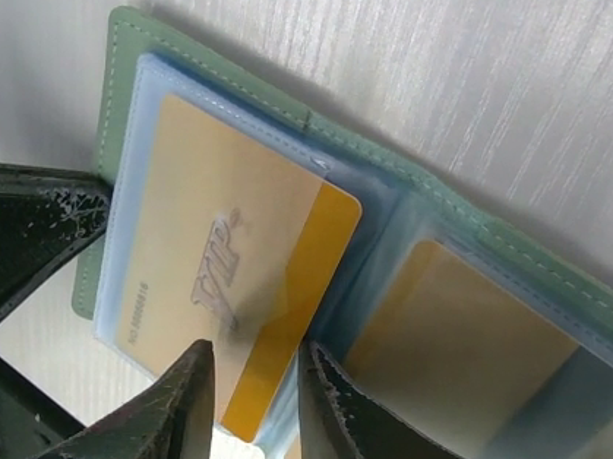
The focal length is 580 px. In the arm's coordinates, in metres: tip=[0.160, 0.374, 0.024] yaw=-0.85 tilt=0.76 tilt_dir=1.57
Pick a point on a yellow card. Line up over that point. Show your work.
Yellow card: at (227, 268)
Going straight down, the gripper lands at: (257, 349)
Error right in the image ≈ -0.010 m
Error up in the image ≈ 0.021 m
Image right, in the arm's axes = (cos(yaw), sin(yaw)) = (cos(-0.85), sin(-0.85)) = (0.660, -0.751)
Image up, in the arm's axes = (-sin(yaw), cos(yaw)) = (0.751, 0.660)
Move = error right × image right + error up × image up = -0.010 × (0.660, -0.751) + 0.021 × (0.751, 0.660) = (0.009, 0.021) m
Target = tip + move = (0.160, 0.374) + (0.009, 0.021) = (0.169, 0.395) m
Distance to move = √(0.009² + 0.021²) = 0.023 m
Already lined up (within 0.02 m)? 0.023 ≥ 0.02, so no
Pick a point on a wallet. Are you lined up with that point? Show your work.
Wallet: at (114, 78)
Going straight down, the gripper lands at: (257, 349)
Error right in the image ≈ -0.050 m
Error up in the image ≈ 0.064 m
Image right, in the arm's axes = (cos(yaw), sin(yaw)) = (cos(-0.85), sin(-0.85)) = (0.660, -0.751)
Image up, in the arm's axes = (-sin(yaw), cos(yaw)) = (0.751, 0.660)
Move = error right × image right + error up × image up = -0.050 × (0.660, -0.751) + 0.064 × (0.751, 0.660) = (0.015, 0.080) m
Target = tip + move = (0.160, 0.374) + (0.015, 0.080) = (0.175, 0.454) m
Distance to move = √(0.015² + 0.080²) = 0.081 m
Lined up (within 0.02 m)? 0.081 ≥ 0.02, so no
